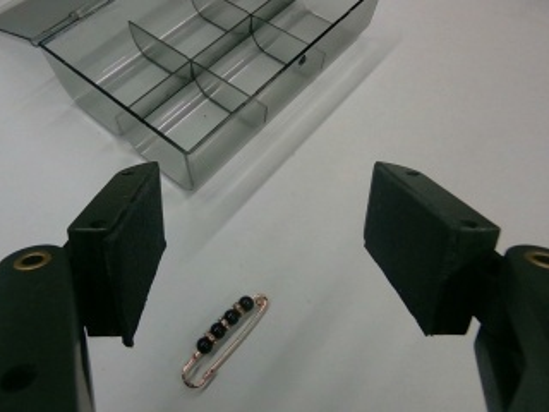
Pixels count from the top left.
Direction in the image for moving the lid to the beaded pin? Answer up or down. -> down
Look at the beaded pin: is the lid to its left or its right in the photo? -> left
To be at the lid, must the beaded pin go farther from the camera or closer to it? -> farther
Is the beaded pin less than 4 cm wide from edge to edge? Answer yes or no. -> yes
